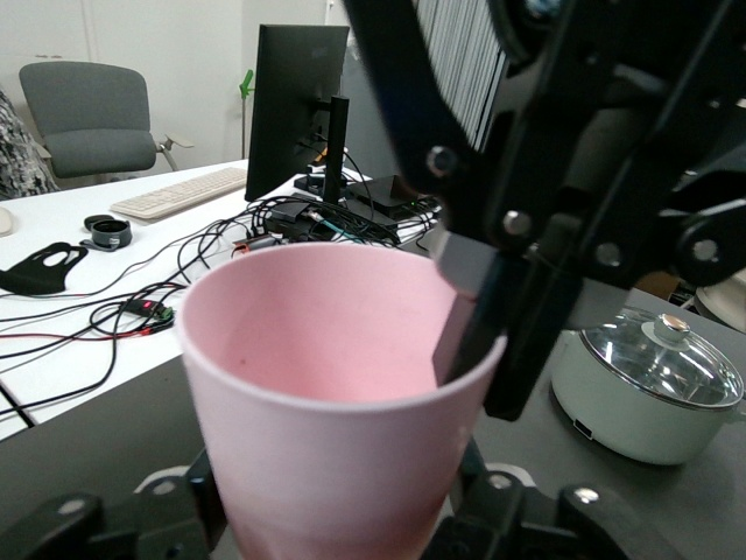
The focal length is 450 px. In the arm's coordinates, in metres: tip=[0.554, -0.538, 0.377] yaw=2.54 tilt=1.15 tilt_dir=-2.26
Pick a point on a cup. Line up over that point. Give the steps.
Cup: pixel (326, 385)
Going straight down, the gripper lands at: (348, 455)
Offset right in the picture: about -0.012 m
Offset up in the picture: about 0.003 m
Picture right, in the arm's axes = (cos(yaw), sin(yaw)) = (cos(2.54), sin(2.54)) = (-0.824, 0.566)
Picture up, in the arm's axes = (-sin(yaw), cos(yaw)) = (-0.566, -0.824)
Move = offset right * picture right + offset up * picture up = -0.012 * (-0.824, 0.566) + 0.003 * (-0.566, -0.824) = (0.008, -0.009) m
Target = tip + move = (0.554, -0.538) + (0.008, -0.009) = (0.562, -0.547) m
Length of the move = sqrt(0.008^2 + (-0.009)^2) = 0.012 m
Lined up to begin with (within 0.02 m)? 0.012 < 0.02, so yes
